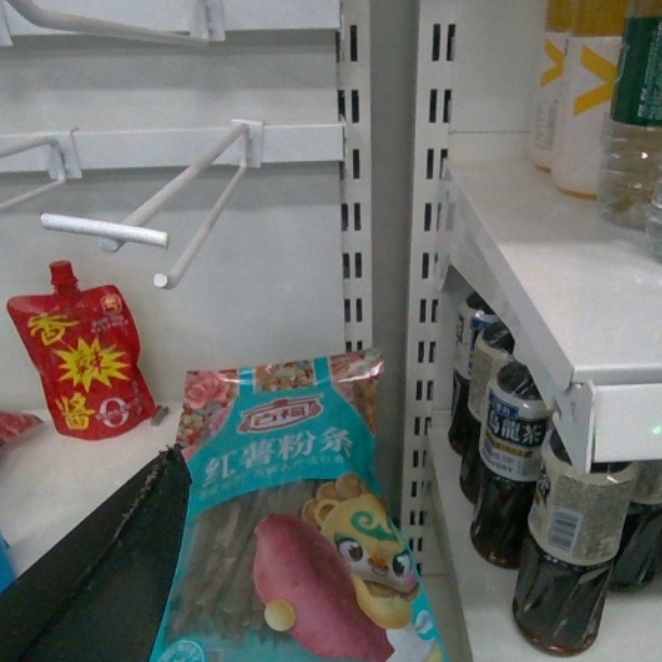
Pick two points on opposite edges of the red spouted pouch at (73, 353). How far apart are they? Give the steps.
True span ≈ 9.2 cm
Endpoints: (38, 368), (135, 328)
Span in pixels = √((135 − 38)² + (368 − 328)²) = 105 px
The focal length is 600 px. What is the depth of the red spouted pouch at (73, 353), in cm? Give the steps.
Depth = focal length × true span ÷ span in pixels = 600 × 9.2 ÷ 105 = 52.6 cm
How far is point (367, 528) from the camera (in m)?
0.419
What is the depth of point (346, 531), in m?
0.413
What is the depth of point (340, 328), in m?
0.608
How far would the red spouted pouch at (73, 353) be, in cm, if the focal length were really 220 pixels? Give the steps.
Depth = focal length × true span ÷ span in pixels = 220 × 9.2 ÷ 105 = 19.3 cm
